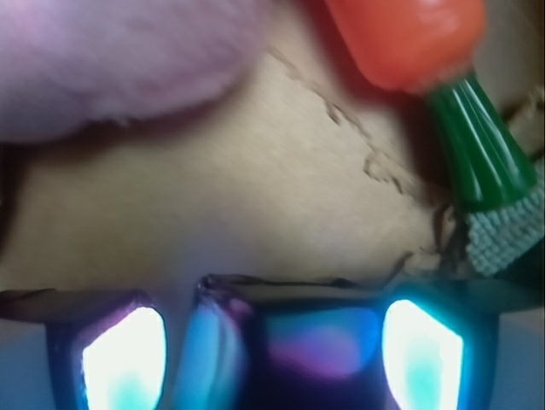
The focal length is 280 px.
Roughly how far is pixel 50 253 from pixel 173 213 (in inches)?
1.52

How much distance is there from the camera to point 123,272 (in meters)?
0.078

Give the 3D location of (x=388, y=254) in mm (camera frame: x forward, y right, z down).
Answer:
(77, 36, 13)

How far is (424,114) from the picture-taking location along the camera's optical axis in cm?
7.3

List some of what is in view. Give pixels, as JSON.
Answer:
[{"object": "black box", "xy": [321, 342]}]

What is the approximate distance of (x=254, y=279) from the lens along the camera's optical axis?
79mm

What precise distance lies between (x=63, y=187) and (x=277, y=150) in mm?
60

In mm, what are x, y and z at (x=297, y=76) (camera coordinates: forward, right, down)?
(72, 10, -35)

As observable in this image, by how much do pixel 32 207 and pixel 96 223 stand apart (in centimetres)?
1.9

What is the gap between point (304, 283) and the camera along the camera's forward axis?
3.10 inches

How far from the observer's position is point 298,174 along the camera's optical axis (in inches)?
2.97

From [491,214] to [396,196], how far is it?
2.2cm

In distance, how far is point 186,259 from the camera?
0.255 ft

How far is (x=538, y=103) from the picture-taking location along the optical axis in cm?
6.7

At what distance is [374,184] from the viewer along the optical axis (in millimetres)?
76
